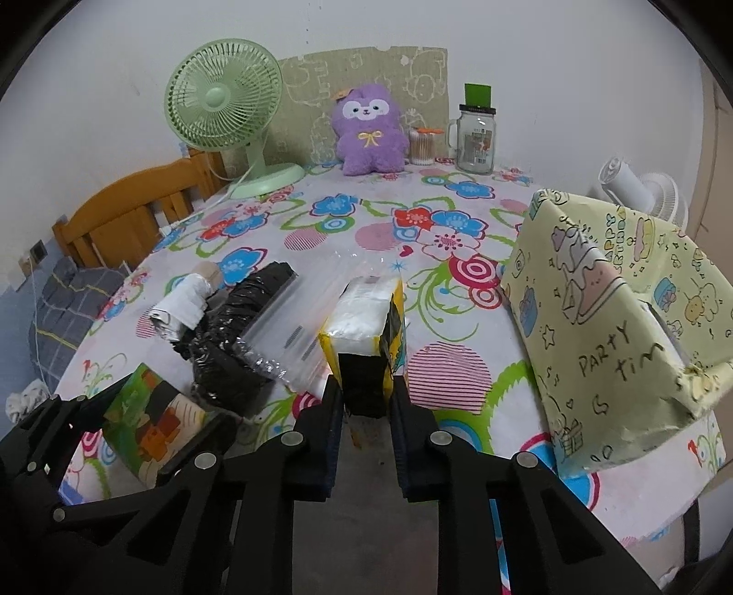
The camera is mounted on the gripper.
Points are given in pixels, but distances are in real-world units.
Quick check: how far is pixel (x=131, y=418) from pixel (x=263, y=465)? 0.104 metres
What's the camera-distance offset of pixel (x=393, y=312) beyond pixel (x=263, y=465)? 0.043 metres
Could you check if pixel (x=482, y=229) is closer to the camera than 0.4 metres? Yep
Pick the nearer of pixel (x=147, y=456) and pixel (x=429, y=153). Pixel (x=147, y=456)
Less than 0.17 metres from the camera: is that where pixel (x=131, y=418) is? Yep
